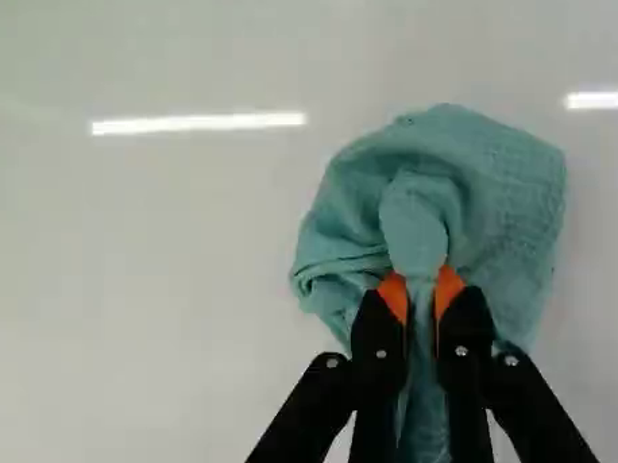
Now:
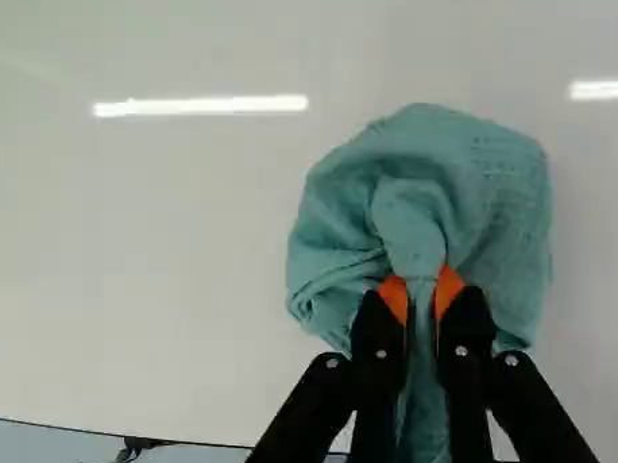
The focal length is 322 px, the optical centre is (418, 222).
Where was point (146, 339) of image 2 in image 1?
[143, 429]
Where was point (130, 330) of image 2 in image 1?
[127, 419]
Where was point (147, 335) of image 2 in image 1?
[145, 425]
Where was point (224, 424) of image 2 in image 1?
out of view
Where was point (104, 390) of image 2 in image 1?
out of view
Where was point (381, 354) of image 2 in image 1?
on the gripper
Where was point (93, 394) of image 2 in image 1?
out of view
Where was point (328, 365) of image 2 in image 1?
on the gripper
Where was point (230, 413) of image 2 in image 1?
out of view
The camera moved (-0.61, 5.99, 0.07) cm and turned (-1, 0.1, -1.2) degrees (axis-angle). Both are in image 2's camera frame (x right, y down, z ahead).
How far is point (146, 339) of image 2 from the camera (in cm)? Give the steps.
Same point in image 1: (143, 429)
Lens distortion: too large to triangulate
Depth by eye: about 23.8 cm
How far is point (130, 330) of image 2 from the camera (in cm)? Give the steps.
Same point in image 1: (127, 419)
Lens distortion: too large to triangulate
Depth by eye: about 24.0 cm
